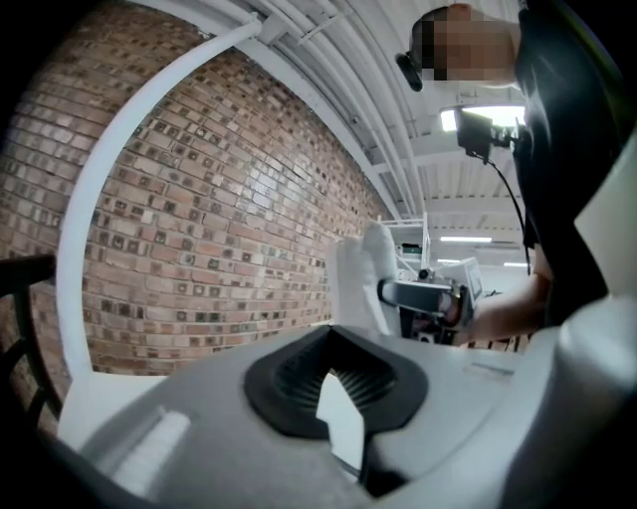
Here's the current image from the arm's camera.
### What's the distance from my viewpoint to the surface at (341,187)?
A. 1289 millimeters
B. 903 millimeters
A. 1289 millimeters

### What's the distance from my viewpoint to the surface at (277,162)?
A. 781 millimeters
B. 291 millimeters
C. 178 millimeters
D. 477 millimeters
A. 781 millimeters

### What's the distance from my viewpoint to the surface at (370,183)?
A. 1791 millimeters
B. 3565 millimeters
A. 1791 millimeters

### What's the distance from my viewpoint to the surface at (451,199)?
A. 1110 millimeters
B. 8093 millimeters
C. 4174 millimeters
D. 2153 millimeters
D. 2153 millimeters

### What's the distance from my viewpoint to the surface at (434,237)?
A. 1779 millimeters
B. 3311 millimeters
B. 3311 millimeters

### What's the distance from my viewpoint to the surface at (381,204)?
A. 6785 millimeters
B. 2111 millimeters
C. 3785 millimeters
B. 2111 millimeters

